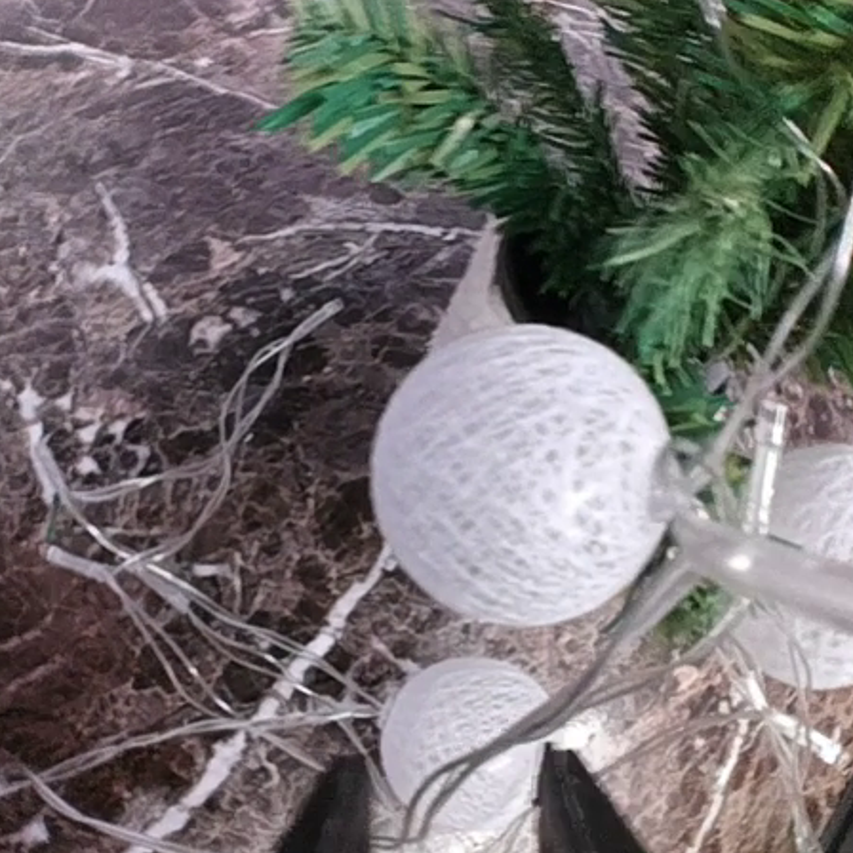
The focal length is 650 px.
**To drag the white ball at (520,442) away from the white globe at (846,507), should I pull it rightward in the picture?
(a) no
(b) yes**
(a)

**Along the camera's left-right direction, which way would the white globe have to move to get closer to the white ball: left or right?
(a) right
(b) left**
(b)

